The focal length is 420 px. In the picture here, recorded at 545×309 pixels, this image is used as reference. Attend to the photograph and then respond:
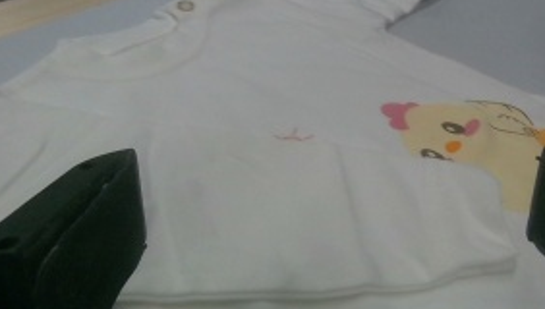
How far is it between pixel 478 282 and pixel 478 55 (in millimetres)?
202

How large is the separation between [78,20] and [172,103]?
13.3 cm

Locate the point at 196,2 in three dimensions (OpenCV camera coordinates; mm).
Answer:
(-61, -122, 336)

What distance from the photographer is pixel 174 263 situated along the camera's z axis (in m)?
0.180

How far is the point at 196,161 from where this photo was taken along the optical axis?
0.223 metres

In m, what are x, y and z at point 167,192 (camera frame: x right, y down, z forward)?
(-0.051, 0.018, 0.208)

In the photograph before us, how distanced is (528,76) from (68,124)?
0.311 metres

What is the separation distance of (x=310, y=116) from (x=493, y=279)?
131 mm

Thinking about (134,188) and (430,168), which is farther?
(430,168)

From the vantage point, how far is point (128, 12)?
13.20 inches

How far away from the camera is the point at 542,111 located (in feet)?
0.865

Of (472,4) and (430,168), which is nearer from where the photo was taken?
(430,168)

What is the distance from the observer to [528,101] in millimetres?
269

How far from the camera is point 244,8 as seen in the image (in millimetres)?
340

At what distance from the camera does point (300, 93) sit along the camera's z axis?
0.270 meters

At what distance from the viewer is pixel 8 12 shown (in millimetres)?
376

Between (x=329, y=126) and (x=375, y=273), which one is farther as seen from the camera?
(x=329, y=126)

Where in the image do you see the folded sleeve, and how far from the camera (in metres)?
(319, 219), 0.200 metres
